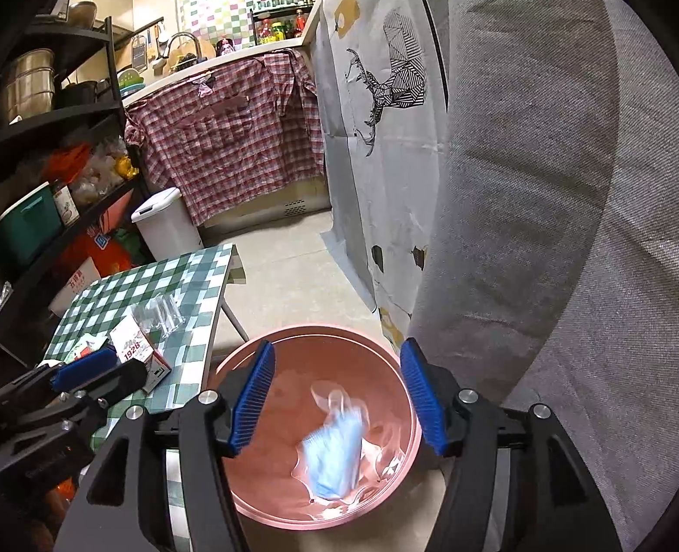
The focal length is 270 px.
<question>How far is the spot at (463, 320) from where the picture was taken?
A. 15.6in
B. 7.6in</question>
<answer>B</answer>
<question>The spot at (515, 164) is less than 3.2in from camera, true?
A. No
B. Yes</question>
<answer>A</answer>
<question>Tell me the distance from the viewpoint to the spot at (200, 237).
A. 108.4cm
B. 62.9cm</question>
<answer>A</answer>
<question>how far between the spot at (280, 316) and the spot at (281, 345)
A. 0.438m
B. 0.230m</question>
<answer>A</answer>
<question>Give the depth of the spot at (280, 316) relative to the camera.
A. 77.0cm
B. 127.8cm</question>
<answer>A</answer>
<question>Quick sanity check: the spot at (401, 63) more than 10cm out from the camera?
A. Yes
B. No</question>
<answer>A</answer>
